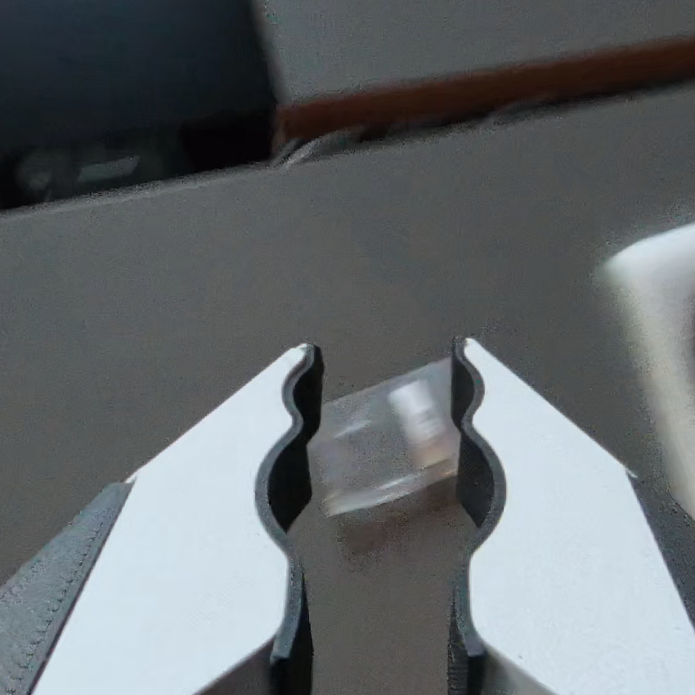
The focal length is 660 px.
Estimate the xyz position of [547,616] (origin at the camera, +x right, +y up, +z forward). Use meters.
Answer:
(0.023, -0.031, 0.070)

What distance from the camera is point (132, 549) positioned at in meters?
0.083

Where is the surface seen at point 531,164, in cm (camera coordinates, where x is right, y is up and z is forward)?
(7.4, 7.0, 26.4)

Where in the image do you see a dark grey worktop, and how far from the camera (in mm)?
(31, 432), 218 mm

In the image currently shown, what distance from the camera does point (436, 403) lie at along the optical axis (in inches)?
9.42

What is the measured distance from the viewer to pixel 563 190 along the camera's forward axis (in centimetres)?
26.4

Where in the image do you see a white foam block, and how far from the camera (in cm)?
(668, 304), 24.8 cm

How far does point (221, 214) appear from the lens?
0.241 m

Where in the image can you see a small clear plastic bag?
(383, 445)

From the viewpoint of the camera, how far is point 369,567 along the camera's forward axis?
22.6 cm

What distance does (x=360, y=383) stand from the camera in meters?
0.238

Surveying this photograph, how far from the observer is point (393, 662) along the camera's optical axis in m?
0.221

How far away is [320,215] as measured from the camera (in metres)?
0.246
